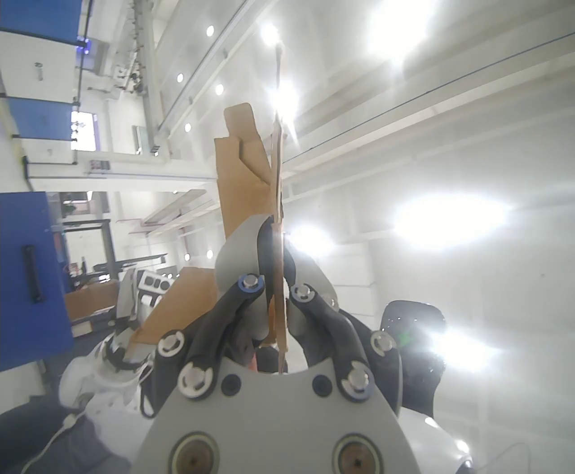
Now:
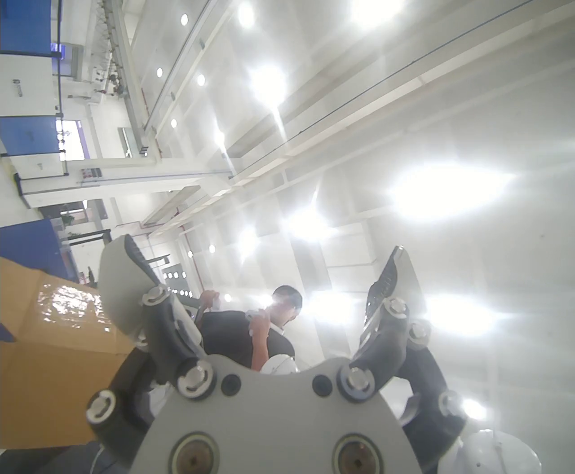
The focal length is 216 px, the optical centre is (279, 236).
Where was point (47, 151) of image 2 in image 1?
[59, 138]
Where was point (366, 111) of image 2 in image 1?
[377, 136]
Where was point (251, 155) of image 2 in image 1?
hidden
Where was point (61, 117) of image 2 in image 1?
[77, 107]
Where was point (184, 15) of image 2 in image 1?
[210, 26]
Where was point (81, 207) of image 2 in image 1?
[84, 198]
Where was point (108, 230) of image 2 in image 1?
[107, 220]
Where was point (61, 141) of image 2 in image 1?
[74, 131]
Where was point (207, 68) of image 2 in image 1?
[227, 79]
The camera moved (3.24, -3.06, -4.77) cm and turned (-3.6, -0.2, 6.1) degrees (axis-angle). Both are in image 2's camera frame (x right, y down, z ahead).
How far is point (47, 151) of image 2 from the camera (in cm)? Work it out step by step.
Match in image 1: (59, 138)
Lens distortion: too large to triangulate
Estimated depth ≈ 399.8 cm
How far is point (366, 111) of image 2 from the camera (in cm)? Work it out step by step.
Match in image 1: (377, 136)
Lens distortion: small
With the camera's turn undone = (377, 136) rotated by (3.6, 0.2, -6.1) degrees = (369, 108)
Shift in x = 369 - 366 = 3 px, too small to triangulate
Estimated depth ≈ 469.1 cm
